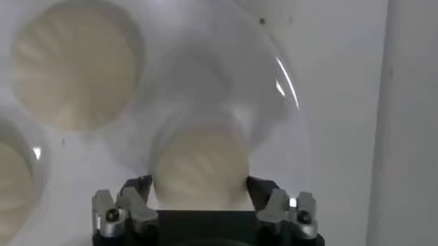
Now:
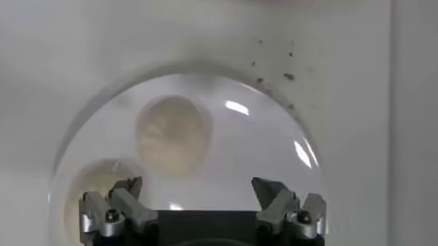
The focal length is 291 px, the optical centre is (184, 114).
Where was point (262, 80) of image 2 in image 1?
out of view
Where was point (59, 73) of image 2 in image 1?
out of view
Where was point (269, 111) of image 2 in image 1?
[232, 25]
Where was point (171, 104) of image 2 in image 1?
[76, 13]
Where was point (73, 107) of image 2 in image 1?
out of view
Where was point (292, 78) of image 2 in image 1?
out of view
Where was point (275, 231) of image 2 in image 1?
on the gripper
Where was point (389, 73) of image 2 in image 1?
out of view
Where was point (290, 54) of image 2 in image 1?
out of view
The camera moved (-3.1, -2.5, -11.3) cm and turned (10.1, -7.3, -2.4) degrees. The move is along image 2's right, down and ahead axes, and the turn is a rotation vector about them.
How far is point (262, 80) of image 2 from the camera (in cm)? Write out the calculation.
Match in image 1: out of view, so can't triangulate
Estimated depth ≈ 36.7 cm
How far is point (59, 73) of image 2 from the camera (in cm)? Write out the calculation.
Match in image 1: out of view, so can't triangulate
Estimated depth ≈ 32.8 cm
